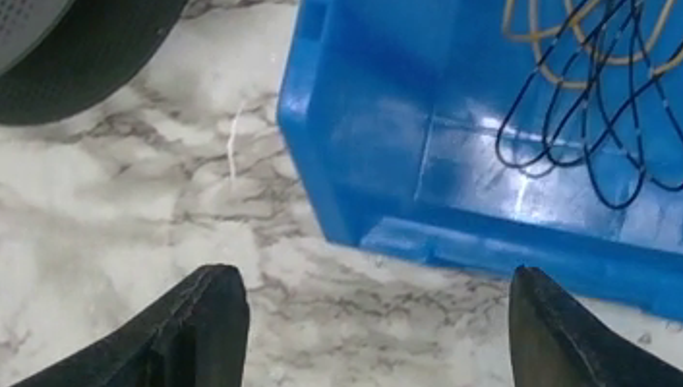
line length the surface at (327, 173) to the surface at (66, 287): 19.8 cm.
line length the surface at (678, 357) to the surface at (413, 370): 10.3 cm.
line length the surface at (122, 97) to the surface at (645, 370): 34.6 cm.
lens-to-surface at (16, 287) distance: 41.8 cm.
deeper object, the surface at (122, 97) vs the surface at (678, 357): The surface at (122, 97).
closest between the surface at (327, 173) and the surface at (645, 370): The surface at (645, 370).
sensor-to-surface at (413, 370) distance: 34.2 cm.
